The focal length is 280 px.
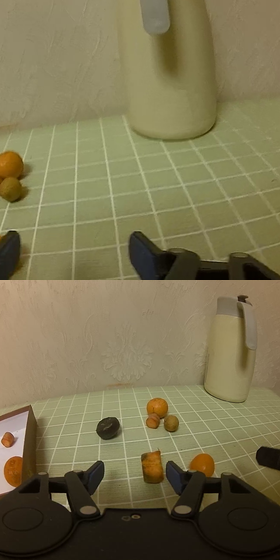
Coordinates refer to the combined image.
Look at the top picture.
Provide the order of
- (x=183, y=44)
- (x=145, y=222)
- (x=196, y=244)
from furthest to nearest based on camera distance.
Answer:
(x=183, y=44)
(x=145, y=222)
(x=196, y=244)

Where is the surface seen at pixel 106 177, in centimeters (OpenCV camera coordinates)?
(-3.7, 4.2, 31.8)

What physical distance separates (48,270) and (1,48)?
366 millimetres

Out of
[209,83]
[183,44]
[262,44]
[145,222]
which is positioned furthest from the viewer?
[262,44]

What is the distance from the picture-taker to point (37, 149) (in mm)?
390

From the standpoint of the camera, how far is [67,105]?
0.479 meters

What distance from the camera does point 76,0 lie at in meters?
0.408

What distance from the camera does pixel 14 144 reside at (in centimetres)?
41.2

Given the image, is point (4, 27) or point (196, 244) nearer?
point (196, 244)

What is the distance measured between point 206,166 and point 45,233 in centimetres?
18.9

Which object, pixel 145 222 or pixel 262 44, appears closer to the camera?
pixel 145 222

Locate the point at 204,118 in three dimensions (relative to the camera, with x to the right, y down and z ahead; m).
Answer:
(0.088, -0.030, 0.379)

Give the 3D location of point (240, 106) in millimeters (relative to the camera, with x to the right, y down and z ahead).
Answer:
(178, -60, 483)

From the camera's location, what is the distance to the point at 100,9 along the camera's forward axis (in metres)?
0.421

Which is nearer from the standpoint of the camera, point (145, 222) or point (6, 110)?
point (145, 222)

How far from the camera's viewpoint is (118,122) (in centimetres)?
44.9

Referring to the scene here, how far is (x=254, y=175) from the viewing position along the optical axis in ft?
0.996

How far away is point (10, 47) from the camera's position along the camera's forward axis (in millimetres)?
417

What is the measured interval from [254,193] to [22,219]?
9.34 inches

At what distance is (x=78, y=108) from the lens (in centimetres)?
48.4

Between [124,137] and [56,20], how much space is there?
0.703 feet

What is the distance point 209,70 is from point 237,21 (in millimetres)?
187

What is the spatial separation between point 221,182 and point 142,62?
16.6 centimetres
